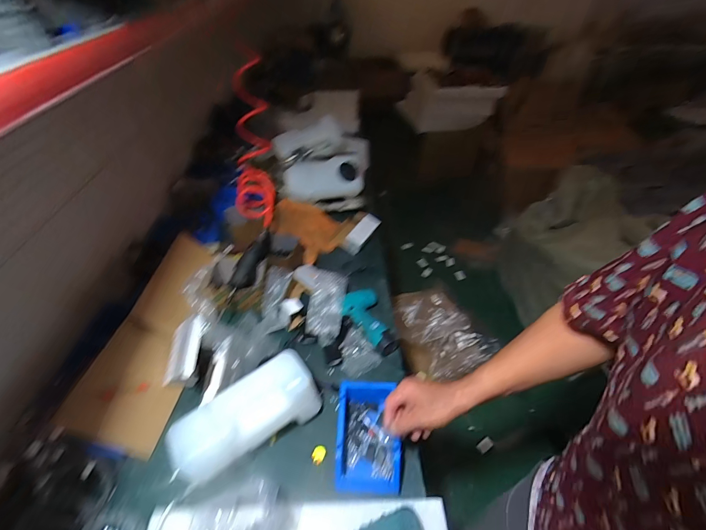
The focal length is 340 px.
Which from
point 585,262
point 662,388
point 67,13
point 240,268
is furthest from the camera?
point 585,262

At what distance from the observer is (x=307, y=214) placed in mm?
1139

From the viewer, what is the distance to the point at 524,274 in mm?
2007

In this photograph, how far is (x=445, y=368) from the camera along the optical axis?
1.284 metres

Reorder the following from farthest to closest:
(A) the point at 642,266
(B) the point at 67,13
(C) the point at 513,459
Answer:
(C) the point at 513,459, (B) the point at 67,13, (A) the point at 642,266

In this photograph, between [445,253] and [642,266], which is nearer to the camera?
[642,266]

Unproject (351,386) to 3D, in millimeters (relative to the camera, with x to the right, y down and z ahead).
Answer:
(-3, 251, 698)

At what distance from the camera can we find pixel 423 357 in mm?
1456

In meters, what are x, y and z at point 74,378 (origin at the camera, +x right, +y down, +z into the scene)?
(-0.593, 0.241, 0.716)

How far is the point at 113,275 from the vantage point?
2.814ft

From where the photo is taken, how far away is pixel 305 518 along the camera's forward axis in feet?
1.921

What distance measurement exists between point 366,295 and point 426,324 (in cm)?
53.7

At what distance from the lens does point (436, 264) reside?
217.4 centimetres

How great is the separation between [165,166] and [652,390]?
1.317 m

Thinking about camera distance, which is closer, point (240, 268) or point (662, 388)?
point (662, 388)

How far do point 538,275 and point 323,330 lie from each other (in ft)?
5.329

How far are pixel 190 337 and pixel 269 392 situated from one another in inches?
9.13

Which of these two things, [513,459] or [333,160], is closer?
[333,160]

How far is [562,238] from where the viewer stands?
60.98 inches

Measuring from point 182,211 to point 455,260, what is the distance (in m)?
1.621

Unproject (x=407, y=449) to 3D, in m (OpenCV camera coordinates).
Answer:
(0.107, 0.361, 0.659)

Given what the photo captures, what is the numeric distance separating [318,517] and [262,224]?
772mm

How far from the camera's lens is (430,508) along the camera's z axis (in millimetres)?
586
